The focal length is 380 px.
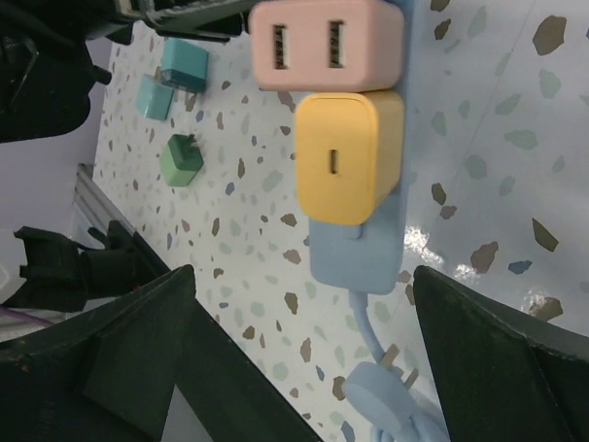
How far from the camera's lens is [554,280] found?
7.37 inches

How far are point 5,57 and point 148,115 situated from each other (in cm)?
23.6

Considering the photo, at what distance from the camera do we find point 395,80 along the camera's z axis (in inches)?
4.86

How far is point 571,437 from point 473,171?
177 millimetres

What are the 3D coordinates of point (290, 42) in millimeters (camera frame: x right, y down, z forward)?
(-1, -52, 112)

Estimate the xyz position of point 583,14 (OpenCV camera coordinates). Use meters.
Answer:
(0.139, -0.100, 0.180)

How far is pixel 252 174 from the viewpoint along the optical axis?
0.36 meters

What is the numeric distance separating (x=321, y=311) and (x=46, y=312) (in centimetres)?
34.9

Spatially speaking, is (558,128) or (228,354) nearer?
(558,128)

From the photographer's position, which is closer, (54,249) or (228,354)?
(228,354)

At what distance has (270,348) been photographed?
13.39 inches

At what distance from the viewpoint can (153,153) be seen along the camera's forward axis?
50.5 cm

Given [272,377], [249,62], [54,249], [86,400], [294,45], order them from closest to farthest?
1. [86,400]
2. [294,45]
3. [272,377]
4. [249,62]
5. [54,249]

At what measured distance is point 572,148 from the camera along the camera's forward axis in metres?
0.18

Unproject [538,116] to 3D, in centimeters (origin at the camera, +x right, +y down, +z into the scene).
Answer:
(12.6, -5.4, 19.3)

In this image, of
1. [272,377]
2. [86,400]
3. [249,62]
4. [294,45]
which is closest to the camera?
[86,400]

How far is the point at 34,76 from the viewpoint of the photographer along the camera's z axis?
23.9cm

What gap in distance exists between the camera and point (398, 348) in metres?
0.25

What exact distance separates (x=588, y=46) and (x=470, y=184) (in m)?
0.08

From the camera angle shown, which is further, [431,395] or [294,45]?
[431,395]

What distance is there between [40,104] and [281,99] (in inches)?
6.90

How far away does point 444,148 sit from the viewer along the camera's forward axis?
22.9cm

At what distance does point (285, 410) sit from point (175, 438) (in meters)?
0.21
